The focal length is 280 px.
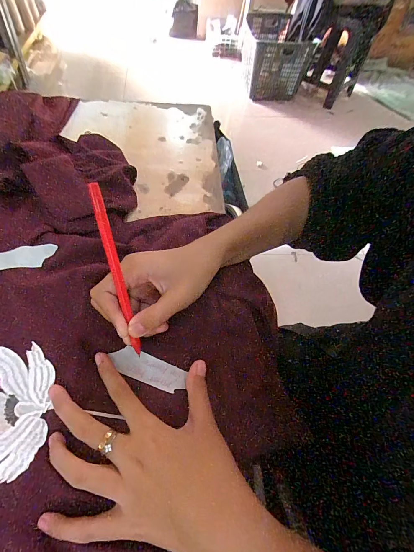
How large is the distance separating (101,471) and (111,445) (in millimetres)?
16

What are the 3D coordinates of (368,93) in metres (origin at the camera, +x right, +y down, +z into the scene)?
(1.161, -1.343, 2.357)

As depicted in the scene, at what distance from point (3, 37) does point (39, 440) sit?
260.9 cm

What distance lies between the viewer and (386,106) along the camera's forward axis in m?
2.388

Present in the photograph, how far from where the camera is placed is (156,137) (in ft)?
1.430

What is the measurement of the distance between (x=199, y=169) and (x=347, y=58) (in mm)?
2600

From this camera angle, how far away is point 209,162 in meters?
0.418

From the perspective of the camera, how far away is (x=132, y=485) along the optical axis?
0.564 ft

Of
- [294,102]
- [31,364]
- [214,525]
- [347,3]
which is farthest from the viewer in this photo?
[294,102]

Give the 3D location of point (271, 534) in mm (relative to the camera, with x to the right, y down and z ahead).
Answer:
(35, 149, 160)

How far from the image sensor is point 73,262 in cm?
26.0

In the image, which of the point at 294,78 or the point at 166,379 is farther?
the point at 294,78

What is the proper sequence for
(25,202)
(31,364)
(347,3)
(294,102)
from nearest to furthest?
(31,364) → (25,202) → (347,3) → (294,102)

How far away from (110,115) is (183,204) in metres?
0.228

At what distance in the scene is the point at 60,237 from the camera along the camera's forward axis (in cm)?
27.1

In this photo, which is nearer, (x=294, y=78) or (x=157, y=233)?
(x=157, y=233)

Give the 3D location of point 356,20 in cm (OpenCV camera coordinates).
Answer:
(93.6, -164.8, 208.1)

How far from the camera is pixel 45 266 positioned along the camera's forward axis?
254 millimetres

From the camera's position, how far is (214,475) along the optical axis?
17.5 cm

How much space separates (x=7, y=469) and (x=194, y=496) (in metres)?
0.126

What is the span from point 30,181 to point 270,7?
270.0cm

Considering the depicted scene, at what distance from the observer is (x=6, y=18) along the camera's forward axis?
66.34 inches

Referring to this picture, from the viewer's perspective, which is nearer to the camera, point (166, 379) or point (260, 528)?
point (260, 528)
